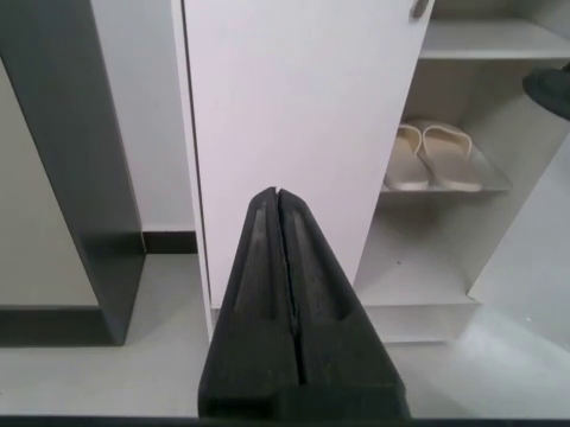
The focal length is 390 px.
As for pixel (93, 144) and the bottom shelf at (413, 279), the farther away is the bottom shelf at (413, 279).
